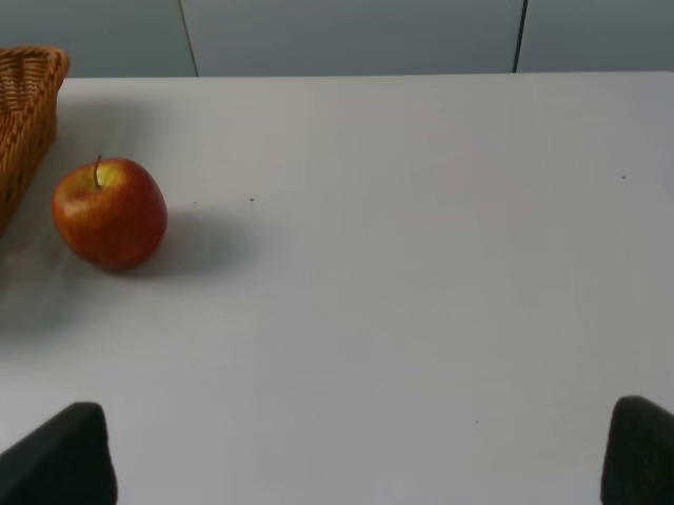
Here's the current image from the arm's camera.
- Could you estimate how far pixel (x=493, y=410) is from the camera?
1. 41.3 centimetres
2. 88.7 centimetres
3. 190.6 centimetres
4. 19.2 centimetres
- 1
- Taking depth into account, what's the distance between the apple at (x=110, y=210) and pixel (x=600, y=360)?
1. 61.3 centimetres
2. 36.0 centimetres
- 2
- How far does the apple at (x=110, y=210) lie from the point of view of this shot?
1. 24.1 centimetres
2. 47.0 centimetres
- 2
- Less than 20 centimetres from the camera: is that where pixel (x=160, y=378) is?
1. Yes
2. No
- 2
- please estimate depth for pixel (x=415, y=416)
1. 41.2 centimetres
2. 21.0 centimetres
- 1
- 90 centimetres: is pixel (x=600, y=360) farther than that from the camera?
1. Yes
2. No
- 2
